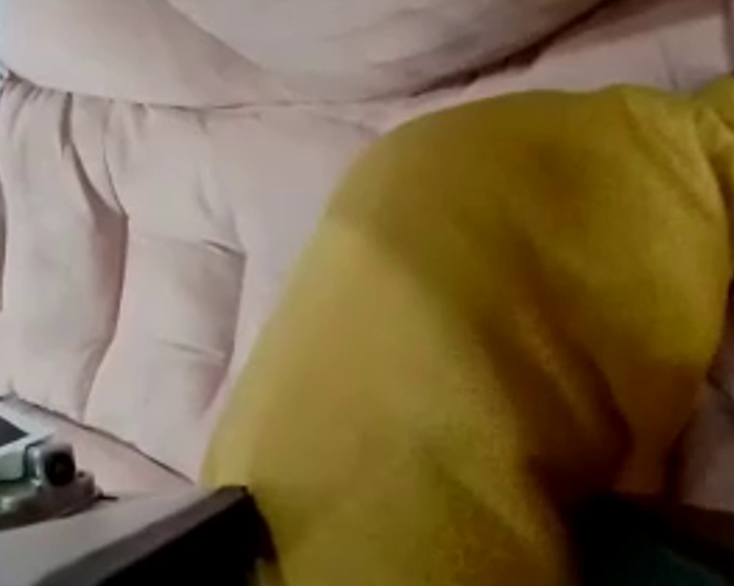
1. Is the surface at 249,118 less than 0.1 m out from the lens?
No.
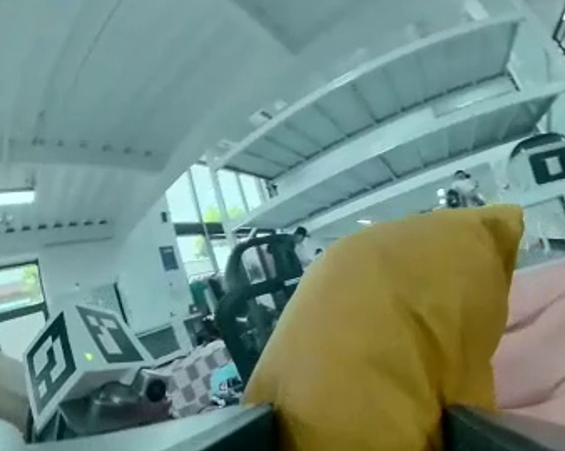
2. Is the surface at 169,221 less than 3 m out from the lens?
No.
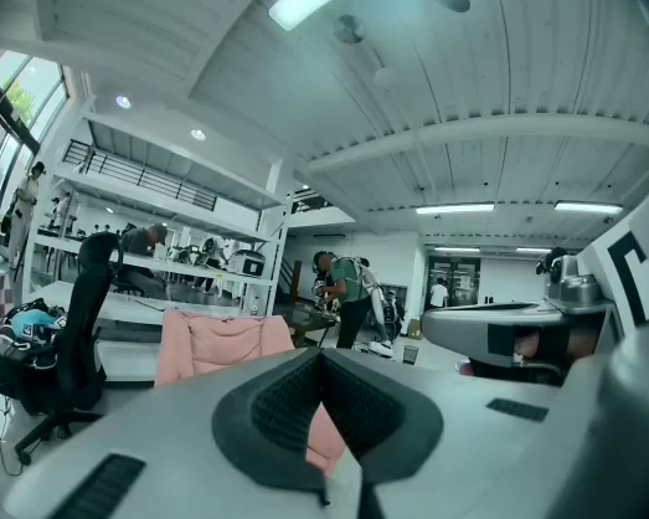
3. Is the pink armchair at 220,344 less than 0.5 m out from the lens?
No.
